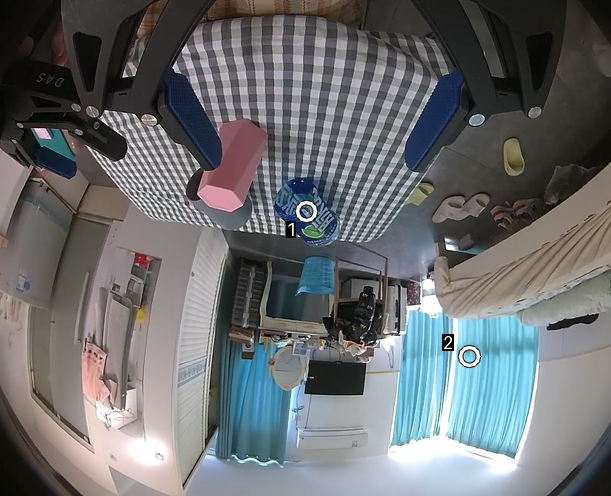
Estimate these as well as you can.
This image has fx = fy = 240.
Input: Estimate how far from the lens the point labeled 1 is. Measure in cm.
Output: Roughly 31.7 cm.
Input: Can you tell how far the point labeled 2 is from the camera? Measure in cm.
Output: Roughly 250.0 cm.
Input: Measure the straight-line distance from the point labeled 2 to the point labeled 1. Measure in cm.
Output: Roughly 361.4 cm.
